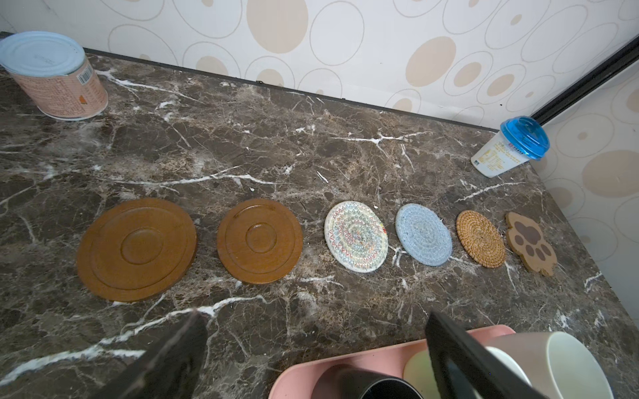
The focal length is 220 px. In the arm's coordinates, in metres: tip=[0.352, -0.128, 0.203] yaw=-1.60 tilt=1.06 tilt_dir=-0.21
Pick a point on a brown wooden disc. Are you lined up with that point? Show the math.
Brown wooden disc: pixel (136, 249)
Going straight down, the gripper lands at: (265, 340)
Offset right in the picture ≈ -0.151 m
Offset up in the picture ≈ 0.081 m
Picture right, in the arm's axes = (cos(yaw), sin(yaw)) = (cos(-1.60), sin(-1.60)) = (-0.029, -1.000)
Picture up, in the arm's axes = (-sin(yaw), cos(yaw)) = (1.000, -0.029)
Move = offset right * picture right + offset up * picture up = -0.151 * (-0.029, -1.000) + 0.081 * (1.000, -0.029) = (0.085, 0.149) m
New position = tip + move = (0.352, -0.128) + (0.085, 0.149) = (0.437, 0.021) m
Distance to move = sqrt(0.085^2 + 0.149^2) = 0.172 m
Lined up (within 0.02 m)? 0.172 >= 0.02, so no
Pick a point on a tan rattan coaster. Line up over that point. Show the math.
Tan rattan coaster: pixel (480, 239)
Going straight down, the gripper lands at: (265, 340)
Offset right in the picture ≈ 0.379 m
Offset up in the picture ≈ 0.152 m
Picture right, in the arm's axes = (cos(yaw), sin(yaw)) = (cos(-1.60), sin(-1.60)) = (-0.029, -1.000)
Picture up, in the arm's axes = (-sin(yaw), cos(yaw)) = (1.000, -0.029)
Move = offset right * picture right + offset up * picture up = 0.379 * (-0.029, -1.000) + 0.152 * (1.000, -0.029) = (0.141, -0.383) m
New position = tip + move = (0.352, -0.128) + (0.141, -0.383) = (0.493, -0.511) m
Distance to move = sqrt(0.141^2 + (-0.383)^2) = 0.408 m
Lined up before the move (within 0.02 m)? 0.408 >= 0.02, so no
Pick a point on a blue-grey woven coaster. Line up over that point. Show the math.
Blue-grey woven coaster: pixel (423, 235)
Going straight down, the gripper lands at: (265, 340)
Offset right in the picture ≈ 0.248 m
Offset up in the picture ≈ 0.143 m
Picture right, in the arm's axes = (cos(yaw), sin(yaw)) = (cos(-1.60), sin(-1.60)) = (-0.029, -1.000)
Picture up, in the arm's axes = (-sin(yaw), cos(yaw)) = (1.000, -0.029)
Move = offset right * picture right + offset up * picture up = 0.248 * (-0.029, -1.000) + 0.143 * (1.000, -0.029) = (0.136, -0.252) m
New position = tip + move = (0.352, -0.128) + (0.136, -0.252) = (0.488, -0.380) m
Distance to move = sqrt(0.136^2 + (-0.252)^2) = 0.286 m
Lined up before the move (within 0.02 m)? 0.286 >= 0.02, so no
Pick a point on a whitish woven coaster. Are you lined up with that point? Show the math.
Whitish woven coaster: pixel (356, 239)
Going straight down, the gripper lands at: (265, 340)
Offset right in the picture ≈ 0.120 m
Offset up in the picture ≈ 0.122 m
Picture right, in the arm's axes = (cos(yaw), sin(yaw)) = (cos(-1.60), sin(-1.60)) = (-0.029, -1.000)
Picture up, in the arm's axes = (-sin(yaw), cos(yaw)) = (1.000, -0.029)
Move = offset right * picture right + offset up * picture up = 0.120 * (-0.029, -1.000) + 0.122 * (1.000, -0.029) = (0.119, -0.124) m
New position = tip + move = (0.352, -0.128) + (0.119, -0.124) = (0.471, -0.252) m
Distance to move = sqrt(0.119^2 + (-0.124)^2) = 0.172 m
Lined up (within 0.02 m)? 0.172 >= 0.02, so no
